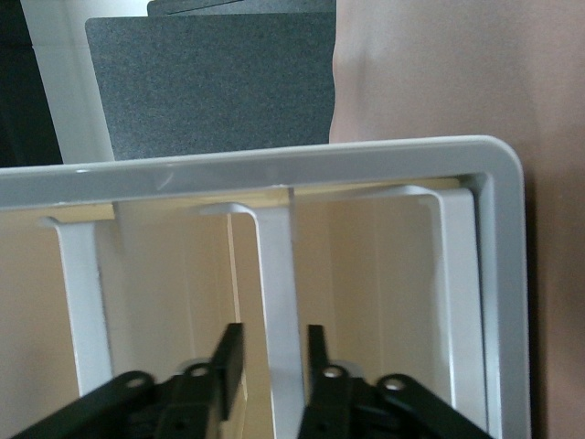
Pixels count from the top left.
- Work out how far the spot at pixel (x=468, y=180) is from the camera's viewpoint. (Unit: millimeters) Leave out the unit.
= 126
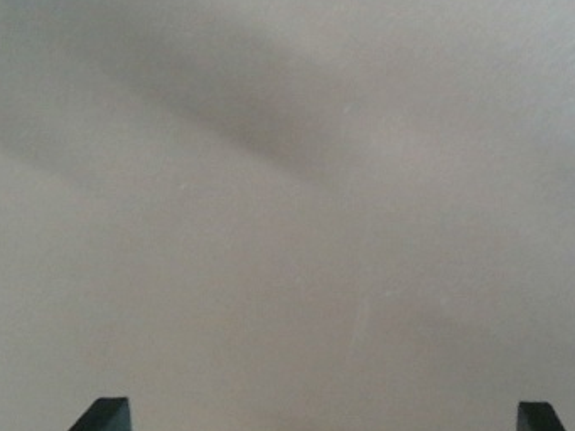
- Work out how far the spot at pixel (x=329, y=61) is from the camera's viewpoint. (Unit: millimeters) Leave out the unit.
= 247
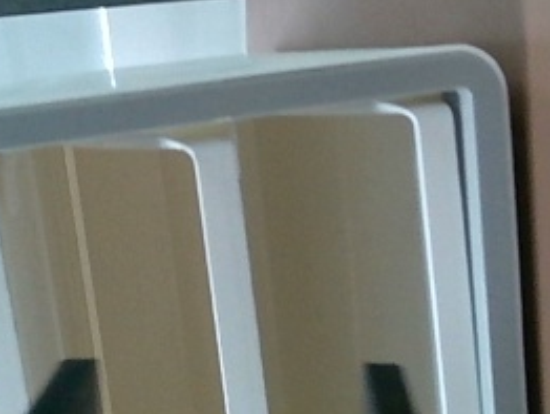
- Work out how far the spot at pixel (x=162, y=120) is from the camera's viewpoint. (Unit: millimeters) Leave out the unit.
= 218
